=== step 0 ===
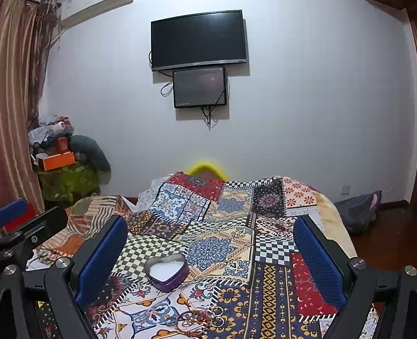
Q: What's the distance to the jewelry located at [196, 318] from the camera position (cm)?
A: about 29.6 cm
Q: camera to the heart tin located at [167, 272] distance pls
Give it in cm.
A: about 43.8 cm
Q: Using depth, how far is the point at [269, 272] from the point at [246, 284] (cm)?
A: about 6.7 cm
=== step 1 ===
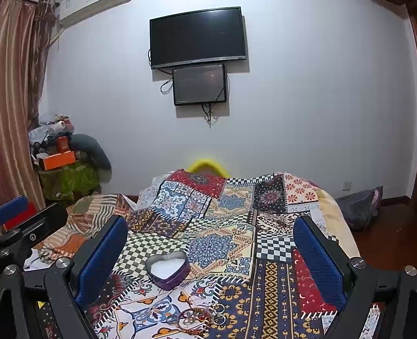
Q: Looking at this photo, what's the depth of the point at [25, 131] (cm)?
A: about 139.4 cm
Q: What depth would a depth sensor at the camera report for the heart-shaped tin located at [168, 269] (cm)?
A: about 43.9 cm
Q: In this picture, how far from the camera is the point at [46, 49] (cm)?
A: about 153.6 cm
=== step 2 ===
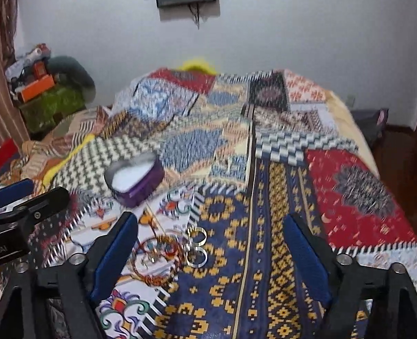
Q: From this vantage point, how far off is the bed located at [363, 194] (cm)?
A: about 24.4 cm
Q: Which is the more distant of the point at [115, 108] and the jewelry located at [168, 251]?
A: the point at [115, 108]
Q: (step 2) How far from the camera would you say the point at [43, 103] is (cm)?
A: about 117.4 cm
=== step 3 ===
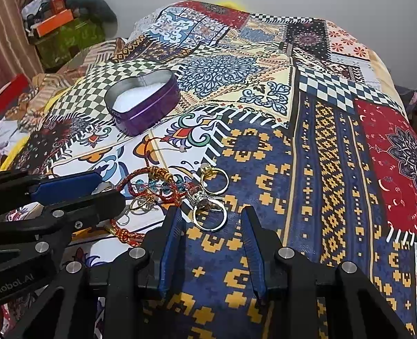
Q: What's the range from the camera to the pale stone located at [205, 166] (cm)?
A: about 16.0 cm
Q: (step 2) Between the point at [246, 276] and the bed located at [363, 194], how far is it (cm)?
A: about 21.1 cm
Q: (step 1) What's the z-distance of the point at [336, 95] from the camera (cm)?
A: about 138.7 cm
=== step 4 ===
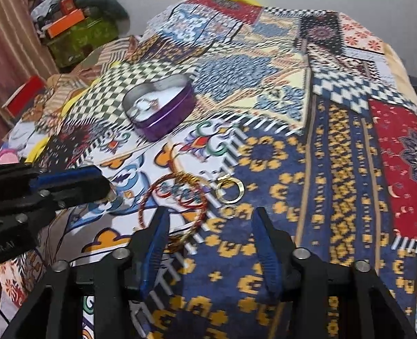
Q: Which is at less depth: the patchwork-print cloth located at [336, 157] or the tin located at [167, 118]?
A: the patchwork-print cloth
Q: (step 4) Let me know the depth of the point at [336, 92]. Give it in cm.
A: about 22.1 cm
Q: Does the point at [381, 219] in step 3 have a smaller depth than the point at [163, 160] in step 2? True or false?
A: true
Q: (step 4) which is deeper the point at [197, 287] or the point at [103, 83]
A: the point at [103, 83]
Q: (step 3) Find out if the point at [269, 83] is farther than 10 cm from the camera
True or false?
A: true
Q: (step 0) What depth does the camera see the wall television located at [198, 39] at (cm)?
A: about 138.1 cm
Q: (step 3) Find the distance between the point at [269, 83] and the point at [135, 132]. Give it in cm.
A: about 16.5 cm
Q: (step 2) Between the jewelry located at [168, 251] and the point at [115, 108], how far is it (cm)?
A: about 62.5 cm
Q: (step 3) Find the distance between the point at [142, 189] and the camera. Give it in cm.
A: about 15.1 cm
